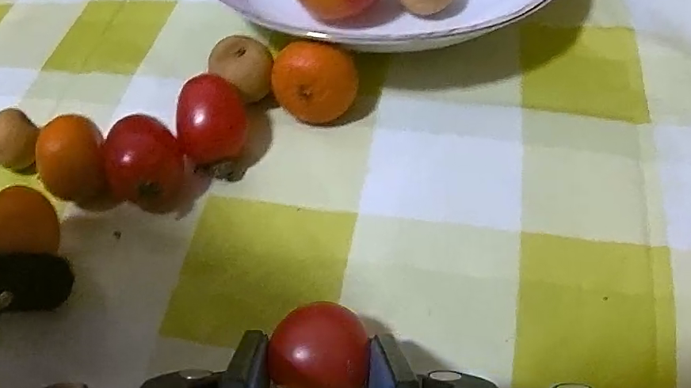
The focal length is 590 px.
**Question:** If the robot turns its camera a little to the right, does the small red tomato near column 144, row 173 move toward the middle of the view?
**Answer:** no

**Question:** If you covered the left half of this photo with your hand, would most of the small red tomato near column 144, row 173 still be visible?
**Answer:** no

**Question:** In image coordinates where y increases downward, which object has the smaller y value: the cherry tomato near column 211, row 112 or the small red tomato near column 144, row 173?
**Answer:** the cherry tomato

